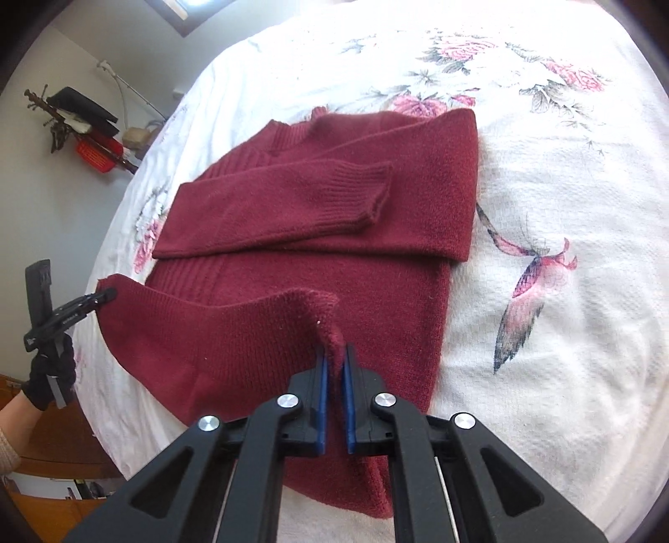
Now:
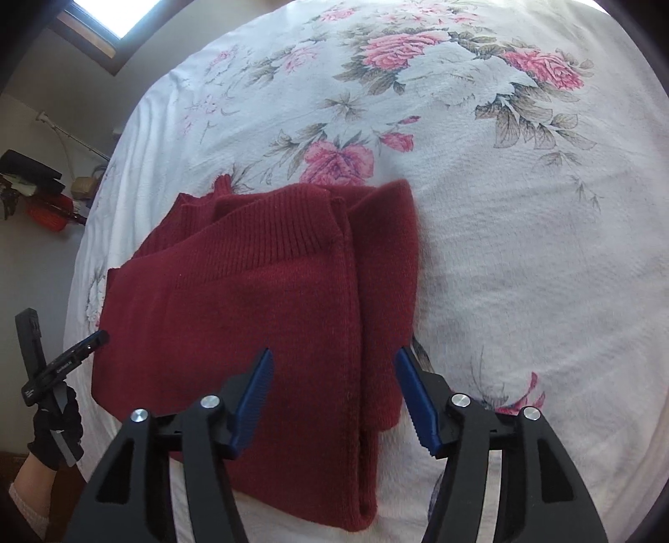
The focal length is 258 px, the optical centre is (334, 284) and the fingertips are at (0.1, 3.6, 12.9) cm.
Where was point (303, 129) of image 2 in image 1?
[391, 87]
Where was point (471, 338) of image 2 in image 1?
[518, 205]
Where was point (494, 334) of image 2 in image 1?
[533, 206]
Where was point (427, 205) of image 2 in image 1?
[485, 132]
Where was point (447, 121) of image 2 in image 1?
[499, 93]
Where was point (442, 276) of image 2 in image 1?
[496, 169]
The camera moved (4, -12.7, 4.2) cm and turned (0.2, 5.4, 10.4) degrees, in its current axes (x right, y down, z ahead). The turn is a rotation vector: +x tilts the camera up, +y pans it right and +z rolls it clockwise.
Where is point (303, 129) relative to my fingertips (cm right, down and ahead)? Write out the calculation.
Same point in image 1: (391, 87)
Lens distortion: too large to triangulate
Depth by eye ≈ 27.1 cm
Right of the camera ≈ -3.8 cm
Down from the camera ≈ -18.9 cm
From the fingertips = (right, down, depth) - fingertips = (-3.8, -18.9, 27.1) - (0.1, 3.6, 12.9) = (-3.9, -22.5, 14.2) cm
Between the fingers? no
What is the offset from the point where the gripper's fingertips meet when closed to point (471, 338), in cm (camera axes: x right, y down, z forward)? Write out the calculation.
Same point in image 1: (518, 205)
Lens distortion: too large to triangulate
Depth by eye ≈ 14.4 cm
Right of the camera ≈ 8.7 cm
Down from the camera ≈ 3.4 cm
From the fingertips = (right, down, depth) - fingertips = (8.7, 3.4, 14.4) - (0.1, 3.6, 12.9) = (8.6, -0.2, 1.5) cm
Between the fingers? no
